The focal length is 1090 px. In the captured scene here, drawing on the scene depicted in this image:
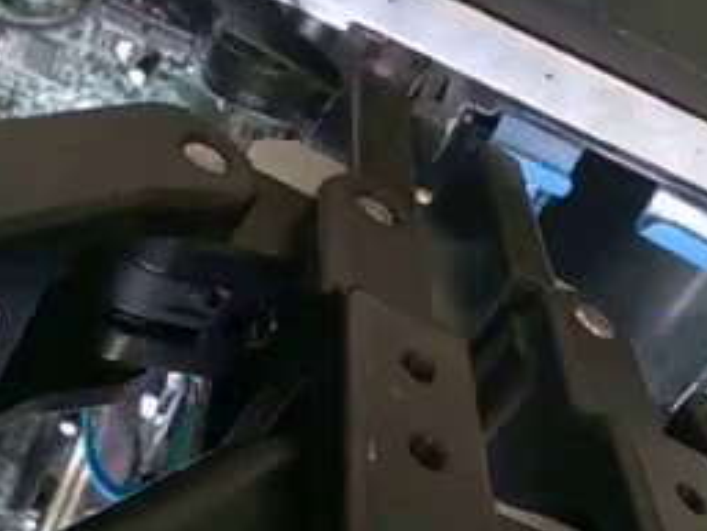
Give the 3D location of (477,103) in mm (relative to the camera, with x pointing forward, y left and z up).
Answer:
(194, -22, 29)

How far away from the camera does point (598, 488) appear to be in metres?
0.099

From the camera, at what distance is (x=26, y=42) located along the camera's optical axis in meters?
0.358

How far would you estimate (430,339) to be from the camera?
0.102 m

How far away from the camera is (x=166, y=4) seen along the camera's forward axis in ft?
1.103

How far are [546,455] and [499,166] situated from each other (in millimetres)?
53

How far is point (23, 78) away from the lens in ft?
1.201

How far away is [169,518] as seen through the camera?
0.257 ft

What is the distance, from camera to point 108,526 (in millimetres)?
76

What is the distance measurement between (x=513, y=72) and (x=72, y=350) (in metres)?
0.094

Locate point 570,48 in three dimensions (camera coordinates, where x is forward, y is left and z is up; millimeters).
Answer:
(171, -35, 35)

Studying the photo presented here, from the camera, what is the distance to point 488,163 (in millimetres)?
152

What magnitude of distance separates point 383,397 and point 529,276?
4.8 centimetres

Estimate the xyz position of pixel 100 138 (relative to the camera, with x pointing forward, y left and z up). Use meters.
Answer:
(0.105, 0.024, 0.012)

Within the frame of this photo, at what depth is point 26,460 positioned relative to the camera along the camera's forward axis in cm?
47.3

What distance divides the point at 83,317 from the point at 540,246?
0.194 feet
